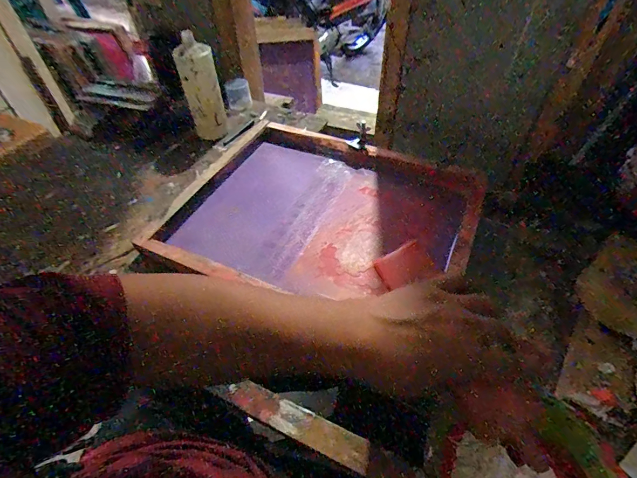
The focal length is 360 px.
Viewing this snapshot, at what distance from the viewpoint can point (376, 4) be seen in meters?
2.35

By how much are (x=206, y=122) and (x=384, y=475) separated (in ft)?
2.60

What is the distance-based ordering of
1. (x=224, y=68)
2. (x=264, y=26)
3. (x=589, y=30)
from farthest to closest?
(x=264, y=26)
(x=224, y=68)
(x=589, y=30)

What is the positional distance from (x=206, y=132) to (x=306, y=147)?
0.25m

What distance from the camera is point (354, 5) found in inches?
88.68

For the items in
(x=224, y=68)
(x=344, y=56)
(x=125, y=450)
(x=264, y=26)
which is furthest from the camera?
(x=344, y=56)

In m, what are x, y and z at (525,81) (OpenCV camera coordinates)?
(0.386, -0.296, 0.670)

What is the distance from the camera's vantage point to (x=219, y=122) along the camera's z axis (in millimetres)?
854

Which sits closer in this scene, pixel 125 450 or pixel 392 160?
pixel 125 450

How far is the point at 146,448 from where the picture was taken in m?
0.46

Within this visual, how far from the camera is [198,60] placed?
77.0cm

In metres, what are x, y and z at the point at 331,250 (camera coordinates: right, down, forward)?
(0.025, 0.020, 0.655)

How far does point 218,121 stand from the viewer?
33.44 inches

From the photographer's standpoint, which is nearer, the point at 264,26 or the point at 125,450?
the point at 125,450

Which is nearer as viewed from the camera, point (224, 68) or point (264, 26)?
point (224, 68)

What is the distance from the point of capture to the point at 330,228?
691mm

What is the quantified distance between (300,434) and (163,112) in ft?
2.47

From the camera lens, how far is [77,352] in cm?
43.9

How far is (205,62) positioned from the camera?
783mm

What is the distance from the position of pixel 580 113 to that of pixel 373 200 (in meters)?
0.40

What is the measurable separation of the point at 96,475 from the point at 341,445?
29.9cm

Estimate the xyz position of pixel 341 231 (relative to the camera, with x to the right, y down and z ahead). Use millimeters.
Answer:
(44, -14, 682)

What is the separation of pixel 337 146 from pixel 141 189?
1.485 feet
